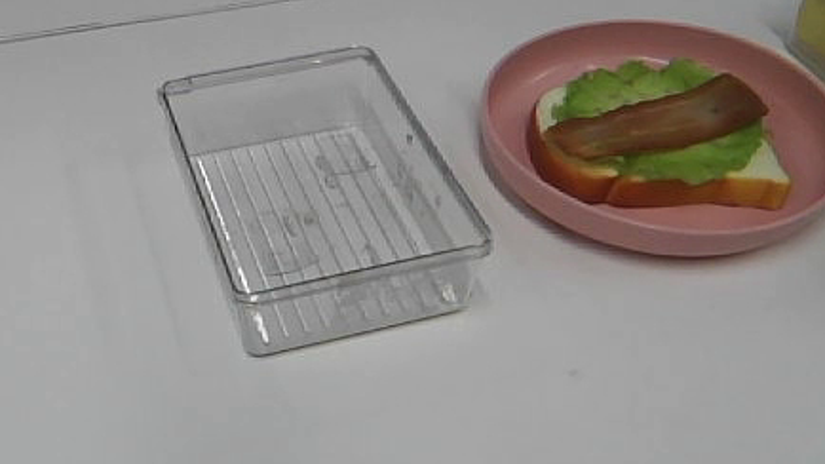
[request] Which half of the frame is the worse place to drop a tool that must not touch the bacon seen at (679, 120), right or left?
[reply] right
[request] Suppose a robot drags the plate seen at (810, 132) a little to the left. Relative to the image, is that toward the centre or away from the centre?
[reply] toward the centre
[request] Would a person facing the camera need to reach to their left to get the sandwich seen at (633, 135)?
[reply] yes
